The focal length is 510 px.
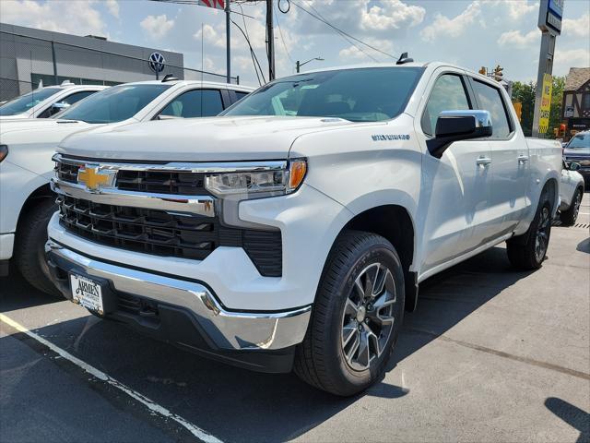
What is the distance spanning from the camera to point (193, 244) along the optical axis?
2.32 meters

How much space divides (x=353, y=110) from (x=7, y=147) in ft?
8.40

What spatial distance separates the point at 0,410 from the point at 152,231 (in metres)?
1.30

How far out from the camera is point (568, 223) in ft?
29.1

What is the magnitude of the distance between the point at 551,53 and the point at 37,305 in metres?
12.4

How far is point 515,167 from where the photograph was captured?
15.1 ft

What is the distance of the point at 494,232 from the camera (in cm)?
435

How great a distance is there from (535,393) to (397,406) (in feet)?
2.75

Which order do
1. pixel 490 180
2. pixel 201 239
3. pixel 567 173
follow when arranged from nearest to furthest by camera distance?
pixel 201 239
pixel 490 180
pixel 567 173

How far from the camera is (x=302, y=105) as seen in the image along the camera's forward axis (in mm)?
3725

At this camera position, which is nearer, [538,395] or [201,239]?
[201,239]

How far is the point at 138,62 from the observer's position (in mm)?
30844

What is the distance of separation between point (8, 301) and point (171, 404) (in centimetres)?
242

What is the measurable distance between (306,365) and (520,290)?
3218mm

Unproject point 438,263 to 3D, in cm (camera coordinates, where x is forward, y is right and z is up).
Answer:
(361, 102, -30)

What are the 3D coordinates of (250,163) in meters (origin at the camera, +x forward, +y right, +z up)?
(2.22, -0.20, 0.25)

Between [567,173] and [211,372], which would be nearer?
[211,372]

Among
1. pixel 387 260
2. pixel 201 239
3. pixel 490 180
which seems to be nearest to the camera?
pixel 201 239

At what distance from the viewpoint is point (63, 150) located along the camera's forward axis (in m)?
2.97

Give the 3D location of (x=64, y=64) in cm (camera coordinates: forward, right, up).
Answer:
(2764, -1249, 854)

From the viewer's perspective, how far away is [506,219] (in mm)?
4473

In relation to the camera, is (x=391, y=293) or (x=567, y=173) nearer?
(x=391, y=293)

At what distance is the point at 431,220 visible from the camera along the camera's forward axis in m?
3.31
